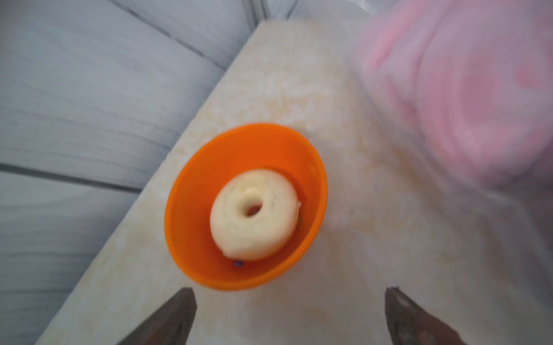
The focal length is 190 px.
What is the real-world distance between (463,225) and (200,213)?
0.642 ft

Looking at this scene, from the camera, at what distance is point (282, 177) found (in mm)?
152

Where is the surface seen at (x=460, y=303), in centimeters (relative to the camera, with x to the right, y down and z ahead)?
(11.1, 7.2, 11.9)

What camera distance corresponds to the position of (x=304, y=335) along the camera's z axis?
0.129 metres

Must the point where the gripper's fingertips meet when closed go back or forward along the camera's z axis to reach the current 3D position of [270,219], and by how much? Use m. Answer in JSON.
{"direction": "forward", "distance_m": 0.037}

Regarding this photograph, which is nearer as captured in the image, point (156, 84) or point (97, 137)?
point (97, 137)

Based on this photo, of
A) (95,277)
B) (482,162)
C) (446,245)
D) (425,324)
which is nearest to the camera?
(425,324)

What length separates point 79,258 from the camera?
0.217 metres

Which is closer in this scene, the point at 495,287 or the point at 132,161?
the point at 495,287

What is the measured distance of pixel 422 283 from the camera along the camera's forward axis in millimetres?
127

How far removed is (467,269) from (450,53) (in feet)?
0.412

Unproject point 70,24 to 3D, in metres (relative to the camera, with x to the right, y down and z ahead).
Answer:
(-0.187, -0.129, 0.173)

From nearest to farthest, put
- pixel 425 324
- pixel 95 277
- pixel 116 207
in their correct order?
pixel 425 324, pixel 95 277, pixel 116 207

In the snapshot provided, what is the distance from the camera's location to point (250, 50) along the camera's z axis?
12.05 inches

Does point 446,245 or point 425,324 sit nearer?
point 425,324

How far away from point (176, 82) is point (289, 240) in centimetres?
26.0

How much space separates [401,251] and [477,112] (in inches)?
3.58

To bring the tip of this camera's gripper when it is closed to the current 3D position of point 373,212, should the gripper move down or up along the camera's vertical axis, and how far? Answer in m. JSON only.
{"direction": "up", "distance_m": 0.025}

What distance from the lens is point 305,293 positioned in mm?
139

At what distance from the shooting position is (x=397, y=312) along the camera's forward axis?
0.080 m

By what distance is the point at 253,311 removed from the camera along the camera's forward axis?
141 millimetres

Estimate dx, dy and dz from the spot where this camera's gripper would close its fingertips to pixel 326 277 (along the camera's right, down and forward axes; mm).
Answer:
(33, 17, 45)

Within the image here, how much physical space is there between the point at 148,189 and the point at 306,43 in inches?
10.94

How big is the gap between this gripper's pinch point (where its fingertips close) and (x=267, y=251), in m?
0.036

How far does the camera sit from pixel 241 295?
0.485 feet

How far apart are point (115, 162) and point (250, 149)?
0.179 m

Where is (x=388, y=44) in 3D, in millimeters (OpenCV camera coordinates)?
(93, -109, 168)
